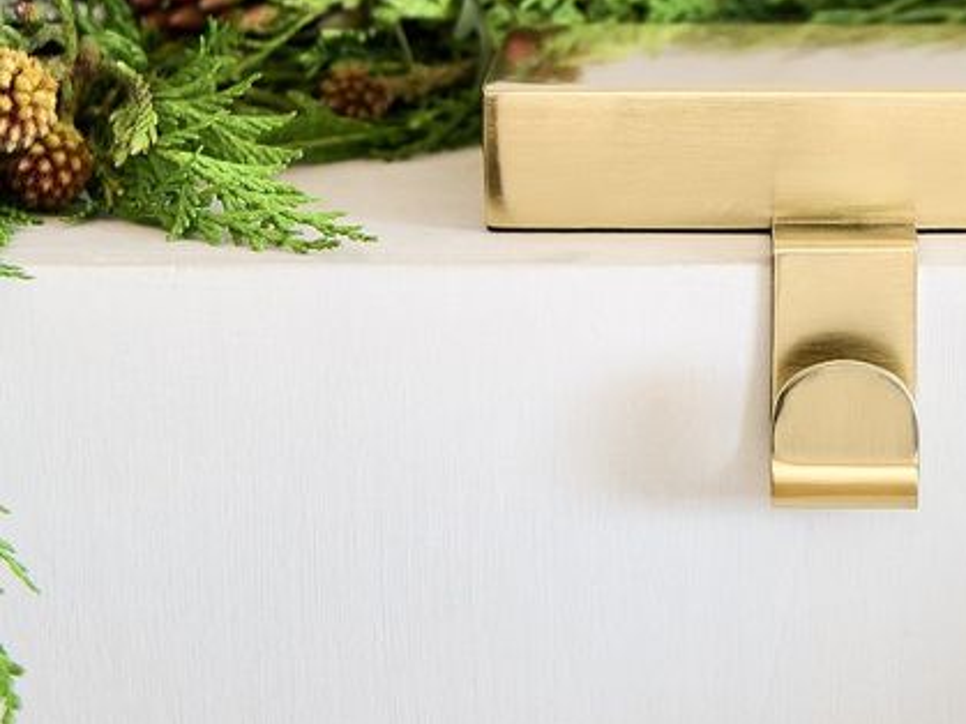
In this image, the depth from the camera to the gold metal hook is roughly 542 mm.
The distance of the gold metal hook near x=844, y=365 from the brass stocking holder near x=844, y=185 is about 44 mm.
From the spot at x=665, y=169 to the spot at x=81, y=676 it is 137 mm.
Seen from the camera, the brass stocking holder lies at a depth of 574 mm.
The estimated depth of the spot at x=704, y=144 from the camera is 573 mm.
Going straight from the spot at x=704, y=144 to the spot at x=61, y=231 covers 119 mm.
